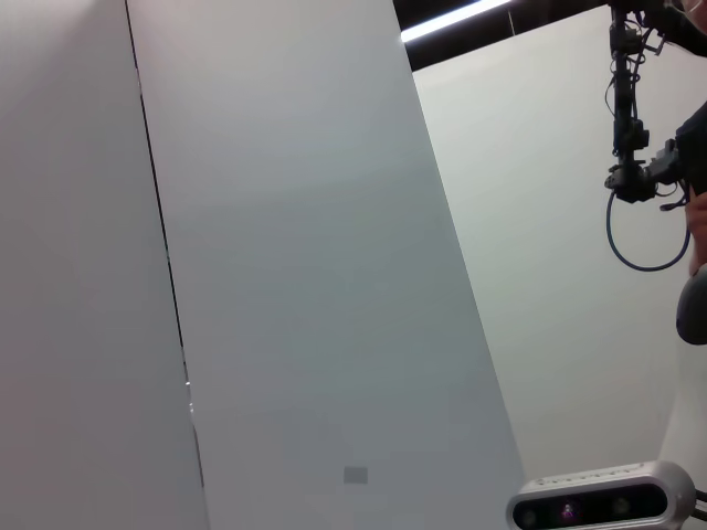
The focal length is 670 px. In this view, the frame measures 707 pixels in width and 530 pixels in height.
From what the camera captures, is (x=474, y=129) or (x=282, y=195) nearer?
(x=282, y=195)

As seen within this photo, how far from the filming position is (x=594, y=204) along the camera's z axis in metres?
2.172

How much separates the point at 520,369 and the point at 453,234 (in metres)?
1.354

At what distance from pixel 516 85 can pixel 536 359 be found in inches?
37.33

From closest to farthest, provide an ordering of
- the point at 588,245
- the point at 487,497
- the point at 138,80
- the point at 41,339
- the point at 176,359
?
the point at 41,339 < the point at 487,497 < the point at 176,359 < the point at 138,80 < the point at 588,245

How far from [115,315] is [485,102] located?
1.834 meters

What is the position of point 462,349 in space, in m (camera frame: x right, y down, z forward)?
(0.147, 0.103, 0.850)

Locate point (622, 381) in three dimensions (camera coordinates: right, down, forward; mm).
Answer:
(825, 339, 2027)

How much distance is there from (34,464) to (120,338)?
21.2 cm

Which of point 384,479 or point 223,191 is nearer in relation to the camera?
point 384,479

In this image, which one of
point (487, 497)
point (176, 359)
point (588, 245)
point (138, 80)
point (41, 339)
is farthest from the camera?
point (588, 245)

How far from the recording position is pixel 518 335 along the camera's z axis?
7.047 feet

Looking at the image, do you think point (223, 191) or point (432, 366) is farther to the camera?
point (223, 191)

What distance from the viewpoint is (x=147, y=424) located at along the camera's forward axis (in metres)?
0.819

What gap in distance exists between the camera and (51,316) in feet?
2.357

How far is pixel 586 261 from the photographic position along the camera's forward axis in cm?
213.6

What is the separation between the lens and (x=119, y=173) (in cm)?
93.7

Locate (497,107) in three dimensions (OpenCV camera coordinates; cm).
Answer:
(52.5, -55.8, 234.4)

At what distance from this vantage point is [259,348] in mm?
917

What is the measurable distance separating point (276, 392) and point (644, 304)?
1.533m

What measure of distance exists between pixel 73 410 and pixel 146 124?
1.665ft

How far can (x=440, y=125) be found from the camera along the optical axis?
2.392 m

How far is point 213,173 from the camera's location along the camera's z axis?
100.1 cm
